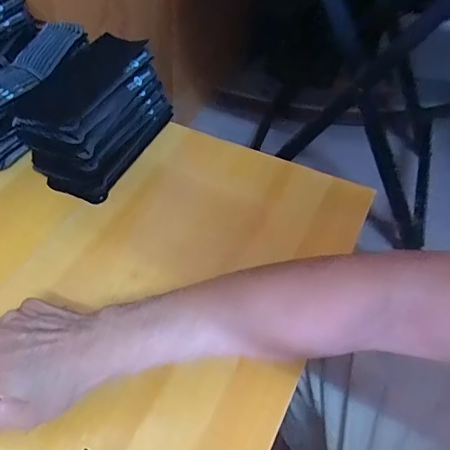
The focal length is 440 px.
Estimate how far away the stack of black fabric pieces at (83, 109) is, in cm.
56.9
